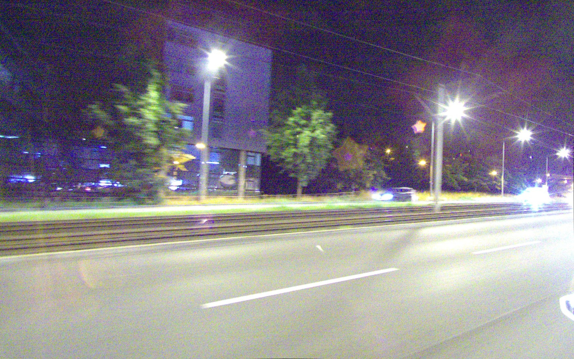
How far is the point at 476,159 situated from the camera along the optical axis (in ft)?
207

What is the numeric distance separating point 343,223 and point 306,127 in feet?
70.3

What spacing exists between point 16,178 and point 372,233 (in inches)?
2036

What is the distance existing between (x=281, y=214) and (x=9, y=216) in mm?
9789

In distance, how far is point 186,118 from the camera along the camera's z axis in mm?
36569

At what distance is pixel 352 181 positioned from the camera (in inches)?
1672

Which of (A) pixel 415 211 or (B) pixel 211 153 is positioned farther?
(B) pixel 211 153

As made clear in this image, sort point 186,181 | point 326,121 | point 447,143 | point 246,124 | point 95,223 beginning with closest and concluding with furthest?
point 95,223, point 326,121, point 186,181, point 246,124, point 447,143

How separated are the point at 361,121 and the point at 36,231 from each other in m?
43.3

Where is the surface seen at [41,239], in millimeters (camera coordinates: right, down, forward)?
(-5933, 1330, 7037)

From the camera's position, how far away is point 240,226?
9536mm

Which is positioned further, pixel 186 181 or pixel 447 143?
pixel 447 143

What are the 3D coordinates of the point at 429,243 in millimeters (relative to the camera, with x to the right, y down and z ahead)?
(3415, 1443, 7177)

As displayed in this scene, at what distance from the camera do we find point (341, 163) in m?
42.0

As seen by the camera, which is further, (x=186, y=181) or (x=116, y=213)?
(x=186, y=181)

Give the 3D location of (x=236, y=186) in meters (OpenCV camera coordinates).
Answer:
(-7.12, 0.66, 40.14)

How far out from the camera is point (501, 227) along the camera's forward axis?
10.2 meters

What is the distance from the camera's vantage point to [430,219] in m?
10.9

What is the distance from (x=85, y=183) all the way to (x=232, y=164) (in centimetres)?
2372

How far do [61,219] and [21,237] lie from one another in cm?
354

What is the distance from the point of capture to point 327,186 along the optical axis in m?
42.9

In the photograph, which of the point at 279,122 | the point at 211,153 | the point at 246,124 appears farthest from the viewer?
the point at 211,153

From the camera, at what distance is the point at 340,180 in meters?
42.8
